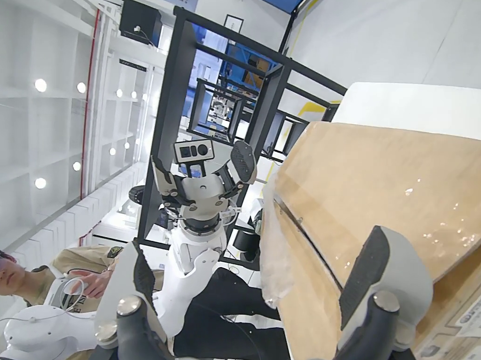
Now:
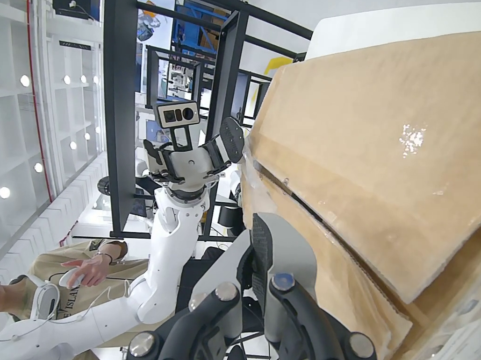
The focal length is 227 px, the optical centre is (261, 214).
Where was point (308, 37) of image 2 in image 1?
[342, 93]
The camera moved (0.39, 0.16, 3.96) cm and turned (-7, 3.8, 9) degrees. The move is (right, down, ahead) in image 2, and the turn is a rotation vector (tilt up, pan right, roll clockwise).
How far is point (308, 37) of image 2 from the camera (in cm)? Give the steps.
Match in image 1: (342, 93)
Lens distortion: too large to triangulate
Depth: about 63.5 cm
